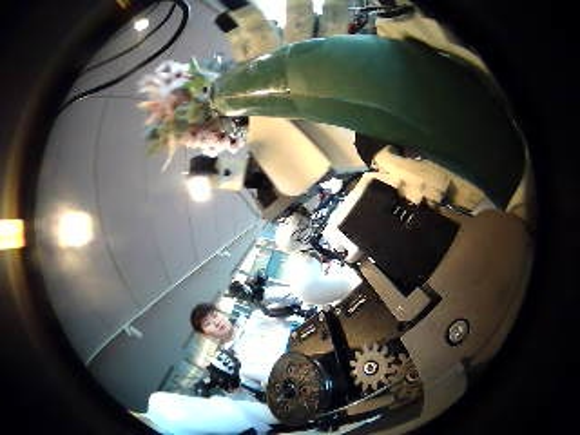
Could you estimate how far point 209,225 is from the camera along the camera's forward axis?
1.929 metres

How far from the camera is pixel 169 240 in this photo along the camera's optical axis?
1.273 m

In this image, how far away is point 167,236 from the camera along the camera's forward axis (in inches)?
49.12

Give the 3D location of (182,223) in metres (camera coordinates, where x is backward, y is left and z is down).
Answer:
(-1.444, 1.288, 0.122)

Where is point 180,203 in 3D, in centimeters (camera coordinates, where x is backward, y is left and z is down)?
(-138.9, 126.9, -12.1)

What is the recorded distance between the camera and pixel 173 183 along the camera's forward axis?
49.20 inches

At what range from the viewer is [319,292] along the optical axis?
0.982ft

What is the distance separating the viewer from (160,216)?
1.141 metres

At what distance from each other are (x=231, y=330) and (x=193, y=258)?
58.86 inches

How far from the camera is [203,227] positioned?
1.815 meters

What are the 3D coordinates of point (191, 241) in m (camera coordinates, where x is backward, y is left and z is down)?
(-1.607, 1.283, 0.379)

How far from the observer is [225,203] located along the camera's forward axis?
88.50 inches

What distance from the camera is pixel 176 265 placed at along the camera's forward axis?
1.375m
